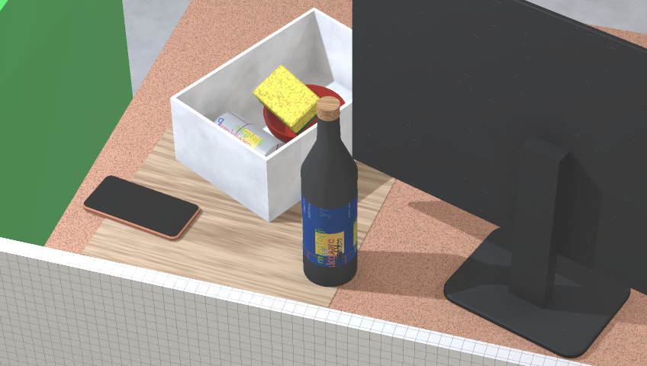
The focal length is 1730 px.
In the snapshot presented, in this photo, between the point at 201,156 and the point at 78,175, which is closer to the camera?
the point at 201,156

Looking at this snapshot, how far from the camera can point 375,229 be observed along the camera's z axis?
8.179 feet

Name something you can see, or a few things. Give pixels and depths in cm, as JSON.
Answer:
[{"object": "sponge", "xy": [288, 99], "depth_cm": 257.4}, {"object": "phone", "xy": [141, 207], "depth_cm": 251.7}]

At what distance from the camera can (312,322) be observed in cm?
184.1

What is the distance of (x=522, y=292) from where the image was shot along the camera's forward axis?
236.6 centimetres

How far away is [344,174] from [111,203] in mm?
417

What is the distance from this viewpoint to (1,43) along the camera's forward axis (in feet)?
8.738

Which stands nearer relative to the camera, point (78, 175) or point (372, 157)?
point (372, 157)

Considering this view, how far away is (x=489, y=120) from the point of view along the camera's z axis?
2249mm

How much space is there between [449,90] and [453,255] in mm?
294

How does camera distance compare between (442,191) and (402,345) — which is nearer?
(402,345)

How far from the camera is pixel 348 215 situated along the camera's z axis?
232.6 centimetres

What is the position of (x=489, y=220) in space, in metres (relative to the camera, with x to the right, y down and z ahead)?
(0.226, 0.051, 2.363)

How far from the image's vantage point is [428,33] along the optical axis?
222.4cm

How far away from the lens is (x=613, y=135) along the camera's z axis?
2.132m

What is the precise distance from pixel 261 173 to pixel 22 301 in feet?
1.855

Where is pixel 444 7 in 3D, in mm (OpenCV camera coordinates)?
(152, -221, 2180)

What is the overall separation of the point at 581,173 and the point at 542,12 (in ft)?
0.771
